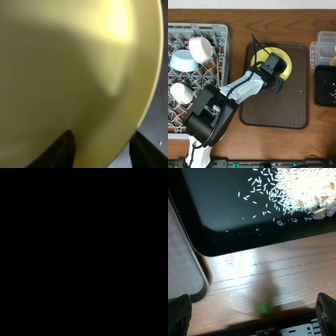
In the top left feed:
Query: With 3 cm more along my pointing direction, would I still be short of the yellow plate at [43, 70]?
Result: no
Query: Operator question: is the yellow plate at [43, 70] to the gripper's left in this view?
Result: yes
